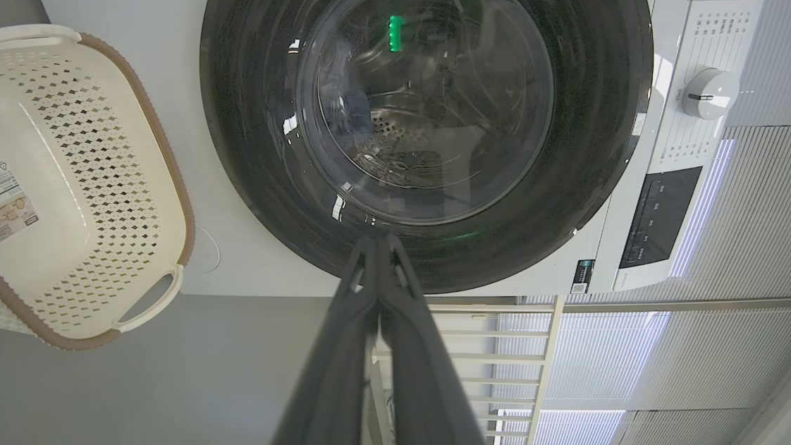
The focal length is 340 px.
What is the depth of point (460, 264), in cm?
43.2
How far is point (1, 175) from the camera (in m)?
0.354
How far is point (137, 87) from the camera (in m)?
0.390
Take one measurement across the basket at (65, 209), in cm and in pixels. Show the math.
Real size ≈ 29.1 cm
Endpoints: (65, 27), (65, 348)
Size in pixels = 348 - 27 = 321 px
